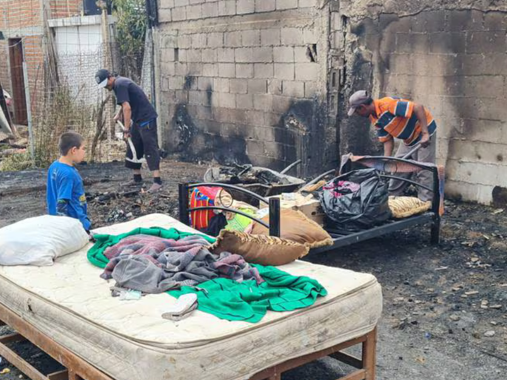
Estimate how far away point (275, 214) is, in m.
5.410
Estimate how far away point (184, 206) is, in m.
6.316
